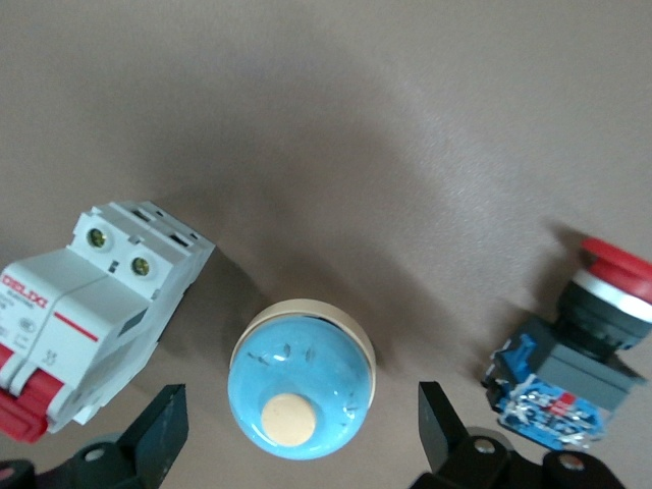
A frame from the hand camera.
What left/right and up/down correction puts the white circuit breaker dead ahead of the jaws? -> The planar move that aligns the end effector with the white circuit breaker is 6.1 centimeters to the left and 4.6 centimeters up.
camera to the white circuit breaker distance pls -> The distance from the camera to the white circuit breaker is 11.7 centimeters.
